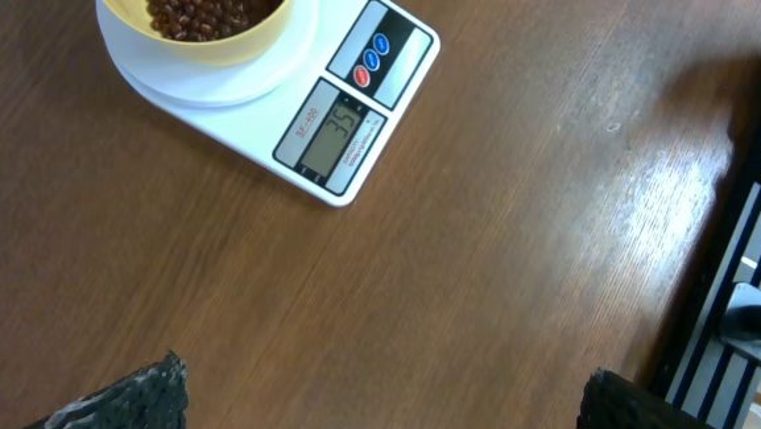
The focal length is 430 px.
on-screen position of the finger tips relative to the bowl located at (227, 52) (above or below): below
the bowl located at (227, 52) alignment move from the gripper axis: 96 mm left, then 60 mm up
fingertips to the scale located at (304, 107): 242 mm
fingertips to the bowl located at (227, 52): 232 mm
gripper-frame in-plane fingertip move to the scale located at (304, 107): 60 mm left, then 23 mm up
